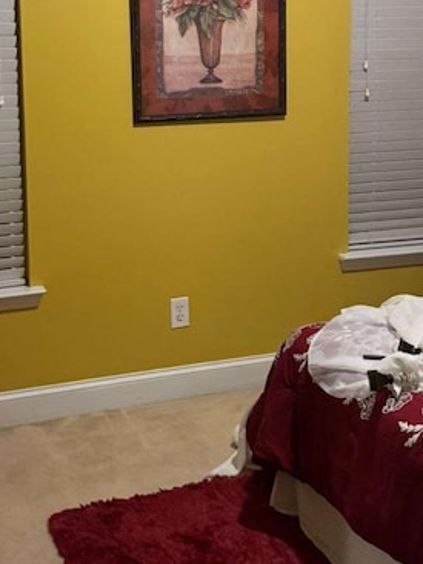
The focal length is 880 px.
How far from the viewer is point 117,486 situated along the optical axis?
310cm

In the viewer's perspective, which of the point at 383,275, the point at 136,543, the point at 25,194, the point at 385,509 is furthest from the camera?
the point at 383,275

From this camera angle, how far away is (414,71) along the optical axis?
3.83 m

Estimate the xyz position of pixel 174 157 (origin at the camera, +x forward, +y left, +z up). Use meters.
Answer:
(3.52, 0.15, 0.51)

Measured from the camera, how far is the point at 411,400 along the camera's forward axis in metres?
2.28

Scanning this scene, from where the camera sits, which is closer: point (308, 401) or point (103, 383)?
point (308, 401)

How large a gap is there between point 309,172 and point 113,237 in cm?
90

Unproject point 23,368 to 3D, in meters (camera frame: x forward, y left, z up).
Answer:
(3.50, 0.73, -0.33)

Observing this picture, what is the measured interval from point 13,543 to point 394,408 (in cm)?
126

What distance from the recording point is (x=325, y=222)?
12.6 ft

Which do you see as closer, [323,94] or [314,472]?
[314,472]

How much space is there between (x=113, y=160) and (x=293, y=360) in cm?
118

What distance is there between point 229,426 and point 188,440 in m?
0.20

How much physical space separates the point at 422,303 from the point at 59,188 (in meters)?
1.46

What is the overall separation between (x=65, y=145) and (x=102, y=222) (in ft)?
1.13

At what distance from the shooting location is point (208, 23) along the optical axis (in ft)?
11.2

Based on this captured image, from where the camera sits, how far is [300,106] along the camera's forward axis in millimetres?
3669

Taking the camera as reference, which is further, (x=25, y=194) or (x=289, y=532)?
(x=25, y=194)

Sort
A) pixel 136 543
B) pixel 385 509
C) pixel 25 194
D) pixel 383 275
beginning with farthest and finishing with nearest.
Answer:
pixel 383 275 → pixel 25 194 → pixel 136 543 → pixel 385 509

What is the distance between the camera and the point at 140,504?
296 cm

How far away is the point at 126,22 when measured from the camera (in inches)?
130

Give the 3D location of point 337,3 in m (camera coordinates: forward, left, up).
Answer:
(3.61, -0.53, 1.17)

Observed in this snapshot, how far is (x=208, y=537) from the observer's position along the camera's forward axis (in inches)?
109
